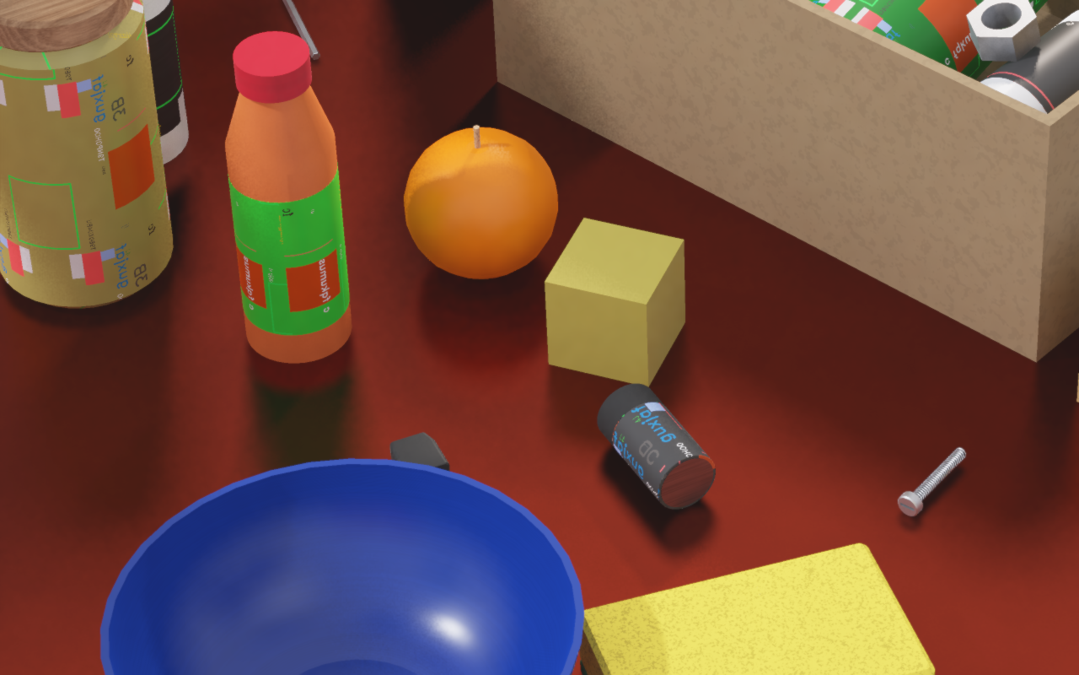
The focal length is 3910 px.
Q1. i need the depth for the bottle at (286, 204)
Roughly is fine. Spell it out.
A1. one hundred fifty-five centimetres

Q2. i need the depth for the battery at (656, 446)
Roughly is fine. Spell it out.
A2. one hundred fifty-two centimetres

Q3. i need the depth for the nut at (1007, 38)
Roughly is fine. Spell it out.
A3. one hundred sixty centimetres

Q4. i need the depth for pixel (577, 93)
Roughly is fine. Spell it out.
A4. one hundred seventy-one centimetres

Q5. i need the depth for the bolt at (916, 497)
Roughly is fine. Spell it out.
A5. one hundred fifty-one centimetres

